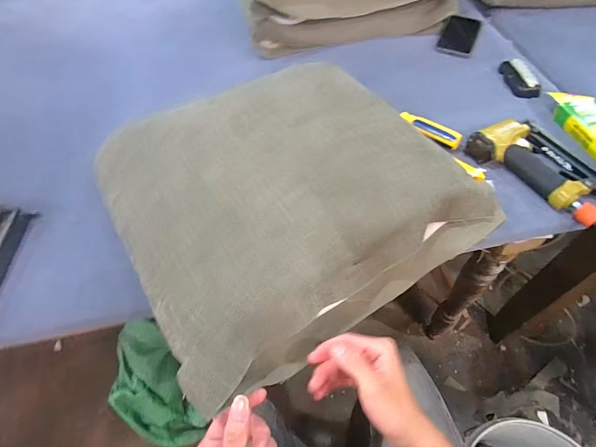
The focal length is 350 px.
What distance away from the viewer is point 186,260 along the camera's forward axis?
40.6cm

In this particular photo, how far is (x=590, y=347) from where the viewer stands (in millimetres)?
1203

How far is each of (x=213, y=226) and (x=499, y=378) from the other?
1.129 m

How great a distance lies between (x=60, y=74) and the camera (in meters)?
0.779

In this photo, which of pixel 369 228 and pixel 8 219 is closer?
pixel 369 228

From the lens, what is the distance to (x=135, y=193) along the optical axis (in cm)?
47.2

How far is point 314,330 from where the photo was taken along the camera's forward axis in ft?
1.464

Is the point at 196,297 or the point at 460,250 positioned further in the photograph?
the point at 460,250

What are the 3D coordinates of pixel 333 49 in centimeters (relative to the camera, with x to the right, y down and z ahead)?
(8.3, -39.5, 78.4)

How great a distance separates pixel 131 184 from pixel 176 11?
731mm

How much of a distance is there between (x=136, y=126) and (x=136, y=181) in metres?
0.129

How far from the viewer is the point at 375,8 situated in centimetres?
74.3

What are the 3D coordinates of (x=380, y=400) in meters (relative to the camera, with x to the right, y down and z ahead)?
(0.082, 0.174, 0.334)

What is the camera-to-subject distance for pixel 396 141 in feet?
1.616

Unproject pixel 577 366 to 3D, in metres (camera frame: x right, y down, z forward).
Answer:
(0.936, 0.480, 1.072)

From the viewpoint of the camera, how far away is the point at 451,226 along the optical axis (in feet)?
1.579

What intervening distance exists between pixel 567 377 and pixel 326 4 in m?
1.330

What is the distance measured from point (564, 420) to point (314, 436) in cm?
78.6

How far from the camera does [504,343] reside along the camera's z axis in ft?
3.748

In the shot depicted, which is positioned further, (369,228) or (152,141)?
(152,141)

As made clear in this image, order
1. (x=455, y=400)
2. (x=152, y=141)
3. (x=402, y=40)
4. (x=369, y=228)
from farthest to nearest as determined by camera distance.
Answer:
(x=455, y=400)
(x=402, y=40)
(x=152, y=141)
(x=369, y=228)

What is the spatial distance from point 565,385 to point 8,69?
1733 millimetres

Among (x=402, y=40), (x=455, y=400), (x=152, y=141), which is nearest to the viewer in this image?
(x=152, y=141)
